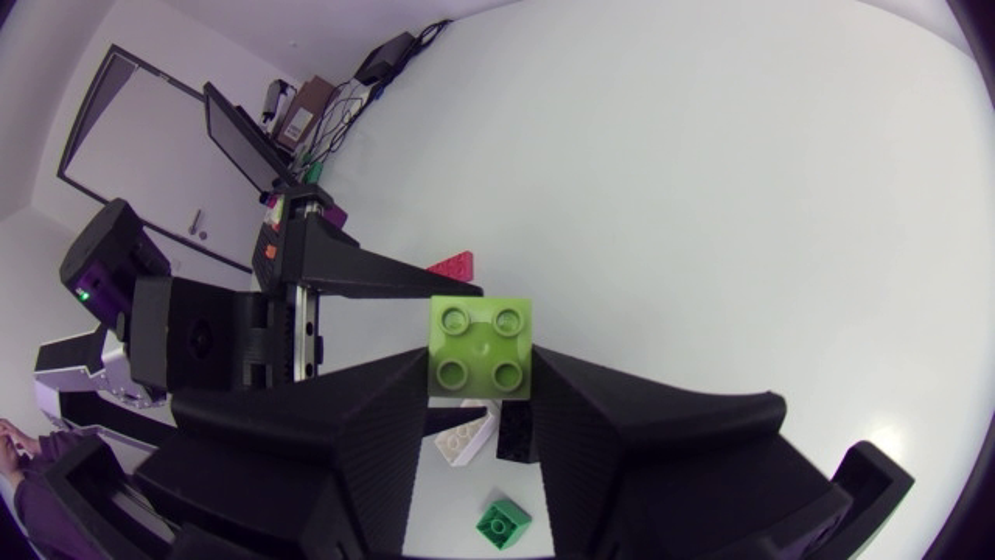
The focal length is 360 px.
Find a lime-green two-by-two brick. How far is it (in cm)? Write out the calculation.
Pixel: (482, 325)
Opposite edges: (429, 346), (530, 349)
Size in pixels = sqrt((530 - 429)^2 + (349 - 346)^2) = 101 px
Actual size: about 3.1 cm
Distance from the camera = focal length * actual size / size in pixels = 360 * 3.1 / 101 = 11.0 cm
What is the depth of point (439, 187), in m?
0.470
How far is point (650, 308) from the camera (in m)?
0.238
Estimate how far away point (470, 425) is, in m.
0.273
